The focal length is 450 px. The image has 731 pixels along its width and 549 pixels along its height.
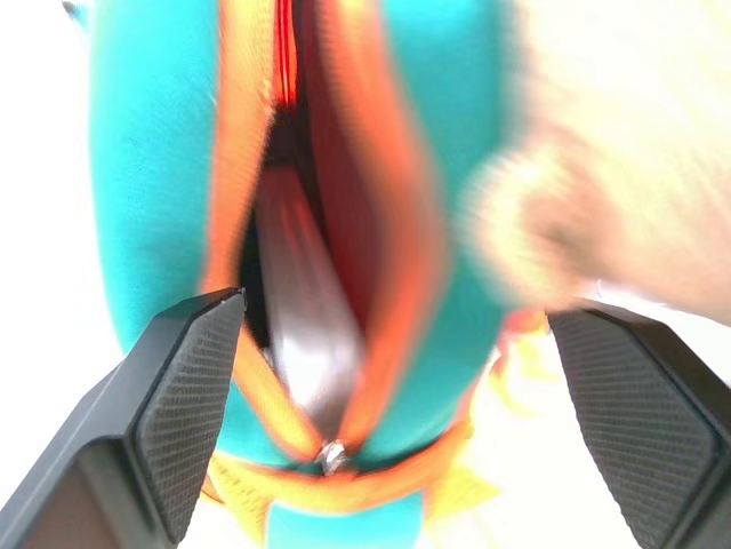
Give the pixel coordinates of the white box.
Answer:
[307,343]

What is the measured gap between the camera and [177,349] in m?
0.069

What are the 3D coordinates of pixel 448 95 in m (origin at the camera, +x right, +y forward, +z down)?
(0.014, 0.079, -0.032)

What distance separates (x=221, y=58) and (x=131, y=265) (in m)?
0.044

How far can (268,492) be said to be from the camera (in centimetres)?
13.2

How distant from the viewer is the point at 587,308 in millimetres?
85

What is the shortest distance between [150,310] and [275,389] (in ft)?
0.115

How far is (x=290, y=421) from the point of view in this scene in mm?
116

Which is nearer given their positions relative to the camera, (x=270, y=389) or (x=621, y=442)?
(x=621, y=442)

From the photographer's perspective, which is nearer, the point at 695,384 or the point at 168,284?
the point at 695,384

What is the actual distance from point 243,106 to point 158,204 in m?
0.025

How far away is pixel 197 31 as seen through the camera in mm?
78

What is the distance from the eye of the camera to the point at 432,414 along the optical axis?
11.5cm

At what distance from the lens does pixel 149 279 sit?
0.092m

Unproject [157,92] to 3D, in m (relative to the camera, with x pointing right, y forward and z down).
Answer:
(-0.038, 0.080, -0.033)

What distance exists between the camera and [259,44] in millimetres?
82

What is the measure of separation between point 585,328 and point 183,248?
0.081 metres
